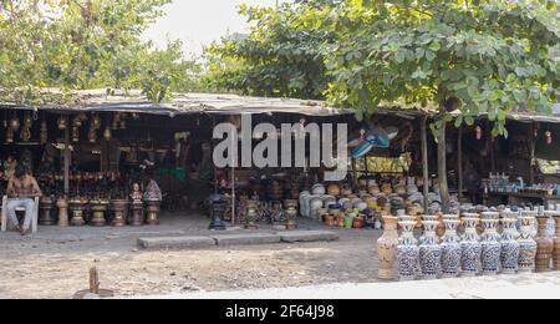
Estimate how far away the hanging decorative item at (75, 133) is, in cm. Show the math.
Edges: (75, 126), (75, 142)
Real span ≈ 30.7 cm
Span in pixels = 142 - 126 = 16 px
Focal length ≈ 600 px
Depth = focal length × real span / span in pixels = 600 × 30.7 / 16 = 1151.2 cm
